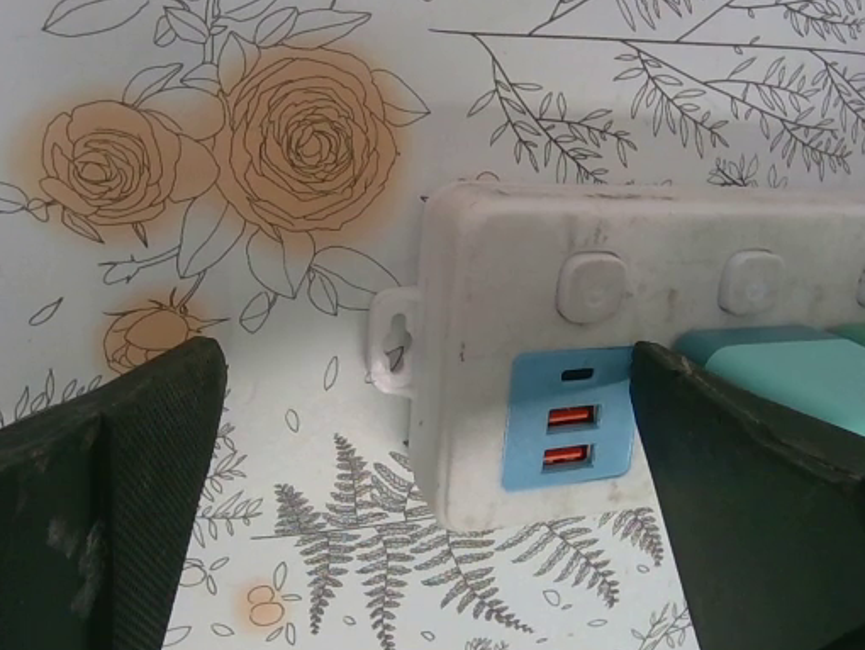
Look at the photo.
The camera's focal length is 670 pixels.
1. Is the gripper more to the left than the white power strip at (667, 260) is? True or false?
True
